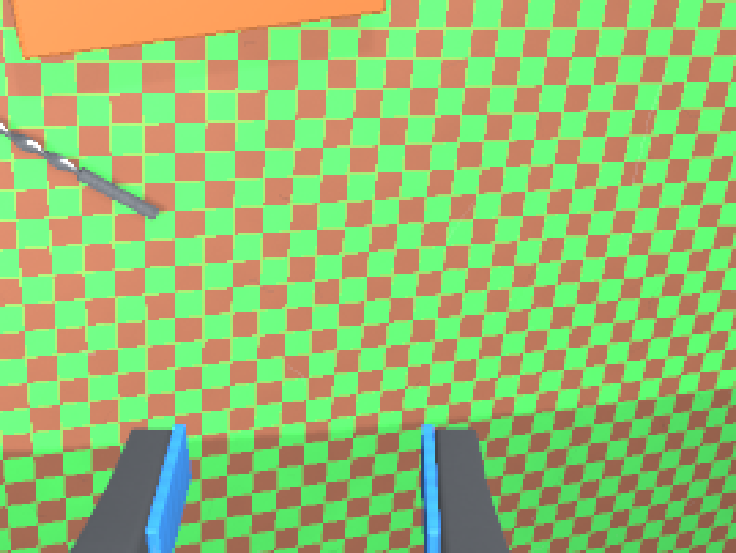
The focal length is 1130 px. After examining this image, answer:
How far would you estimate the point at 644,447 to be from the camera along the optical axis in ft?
1.950

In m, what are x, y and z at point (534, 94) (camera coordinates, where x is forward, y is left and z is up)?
(0.479, -0.070, 0.077)

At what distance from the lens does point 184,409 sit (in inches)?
19.23

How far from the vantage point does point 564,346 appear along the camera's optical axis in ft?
1.789

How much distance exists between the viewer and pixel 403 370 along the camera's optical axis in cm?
51.9

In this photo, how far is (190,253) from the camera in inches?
18.01

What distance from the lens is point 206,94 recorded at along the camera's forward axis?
1.415 ft

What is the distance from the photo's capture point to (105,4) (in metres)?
0.379

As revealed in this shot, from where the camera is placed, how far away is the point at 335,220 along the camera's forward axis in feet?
1.552

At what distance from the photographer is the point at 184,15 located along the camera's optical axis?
1.276ft
